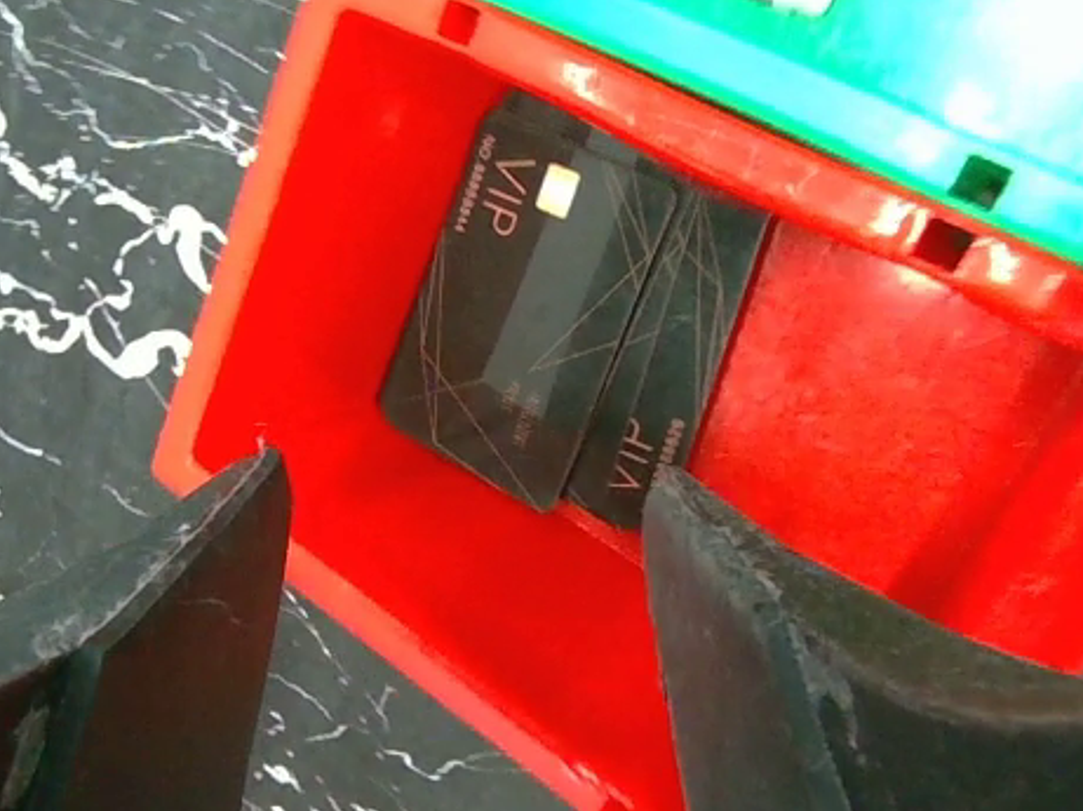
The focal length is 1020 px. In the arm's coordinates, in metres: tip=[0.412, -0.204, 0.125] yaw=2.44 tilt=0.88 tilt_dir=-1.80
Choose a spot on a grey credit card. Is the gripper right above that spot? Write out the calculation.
Grey credit card: at (557, 215)
Going straight down, the gripper lands at: (671, 398)
Error right in the image ≈ -0.028 m
Error up in the image ≈ 0.042 m
Image right, in the arm's axes = (cos(yaw), sin(yaw)) = (cos(2.44), sin(2.44)) = (-0.764, 0.645)
Image up, in the arm's axes = (-sin(yaw), cos(yaw)) = (-0.645, -0.764)
Move = error right × image right + error up × image up = -0.028 × (-0.764, 0.645) + 0.042 × (-0.645, -0.764) = (-0.006, -0.050) m
Target = tip + move = (0.412, -0.204) + (-0.006, -0.050) = (0.406, -0.254) m
Length of the move = √((-0.006)² + (-0.050)²) = 0.050 m
Lined up (within 0.02 m)? 0.050 ≥ 0.02, so no
